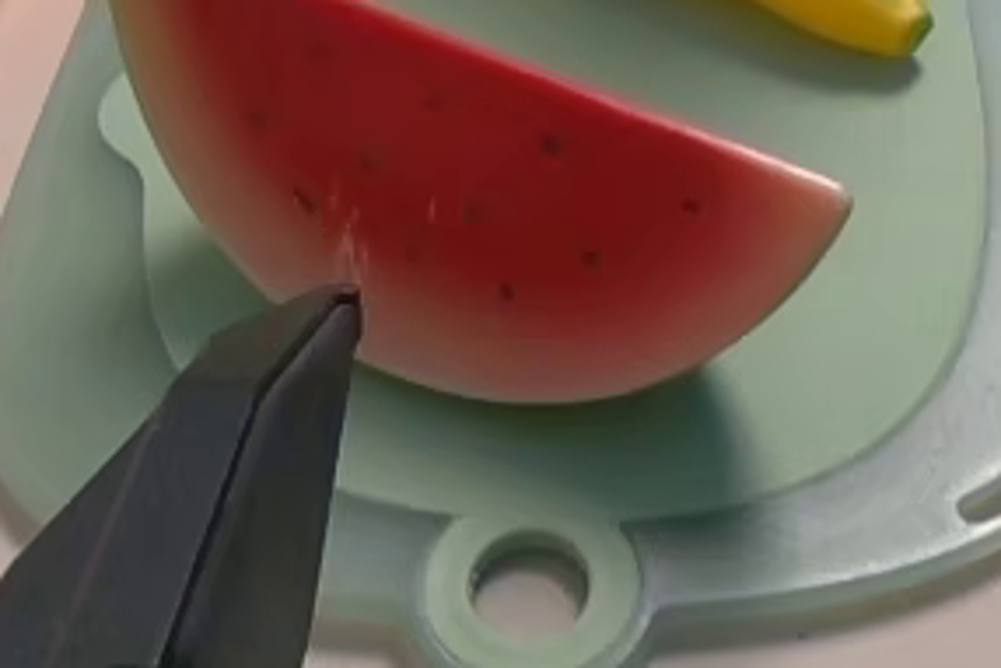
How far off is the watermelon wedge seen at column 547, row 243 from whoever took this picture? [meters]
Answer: Approximately 0.203 m.
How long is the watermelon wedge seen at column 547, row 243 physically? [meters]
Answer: About 0.106 m, I think.
